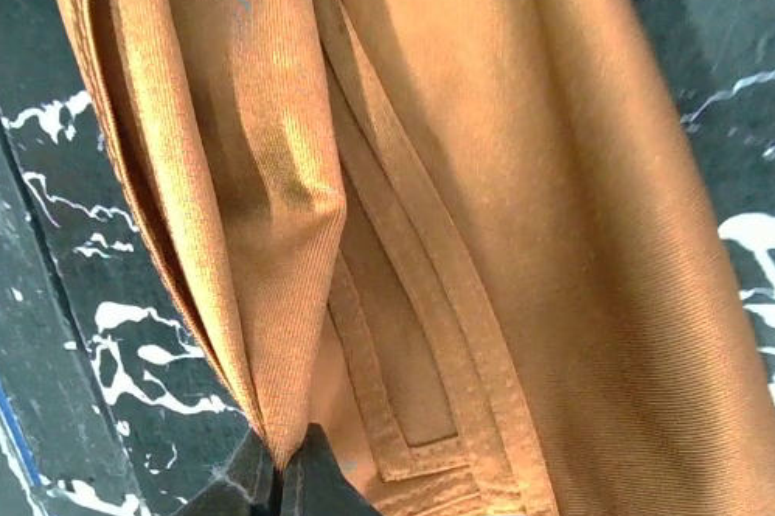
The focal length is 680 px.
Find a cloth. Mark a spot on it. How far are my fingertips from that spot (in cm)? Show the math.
Where the fingertips would meet: pixel (285, 436), depth ≈ 14.9 cm
Cloth: pixel (395, 140), depth ≈ 14.8 cm
Forward = object depth - fingertip depth = 14.8 - 14.9 = -0.1 cm
Right of the fingertips ≈ 2.4 cm
Down from the fingertips ≈ -6.5 cm
Straight-line distance = sqrt(forward^2 + right^2 + down^2) = sqrt((-0.1)^2 + 2.4^2 + (-6.5)^2) = 6.9 cm
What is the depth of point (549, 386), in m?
0.156
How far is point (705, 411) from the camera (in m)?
0.132
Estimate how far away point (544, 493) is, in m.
0.166
